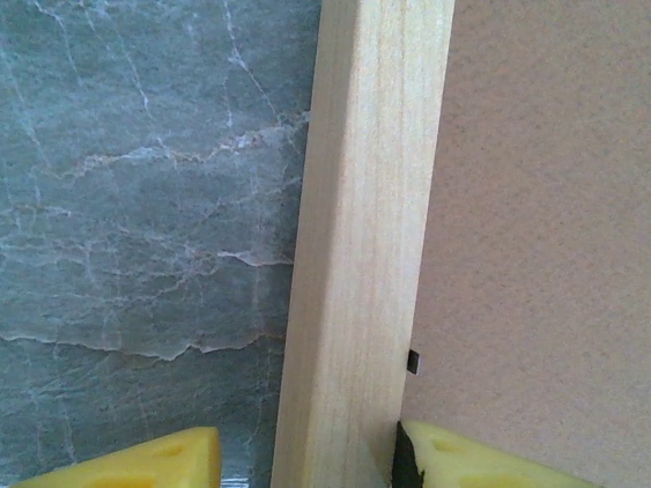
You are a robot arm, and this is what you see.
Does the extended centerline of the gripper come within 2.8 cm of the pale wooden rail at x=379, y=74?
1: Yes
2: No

2

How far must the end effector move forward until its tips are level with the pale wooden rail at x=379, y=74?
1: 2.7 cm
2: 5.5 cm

1

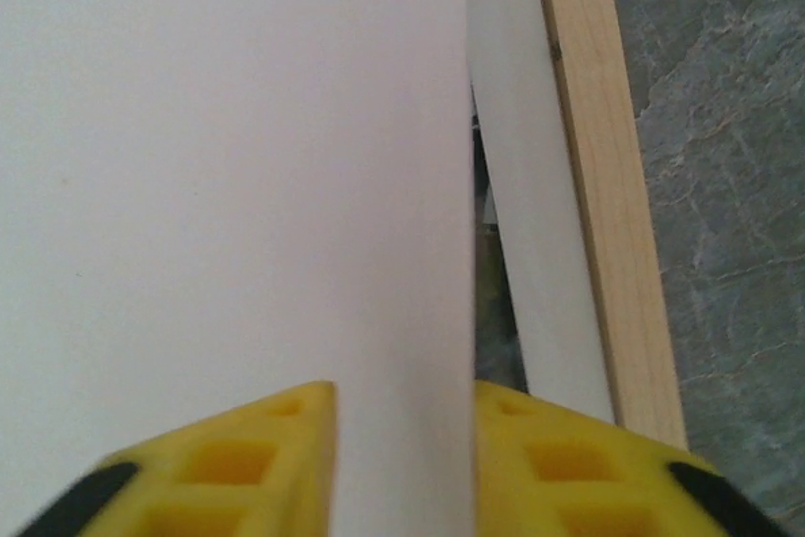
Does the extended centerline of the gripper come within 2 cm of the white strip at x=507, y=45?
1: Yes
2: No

2

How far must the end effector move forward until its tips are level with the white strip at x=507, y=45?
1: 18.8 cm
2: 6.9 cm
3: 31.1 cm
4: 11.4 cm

4

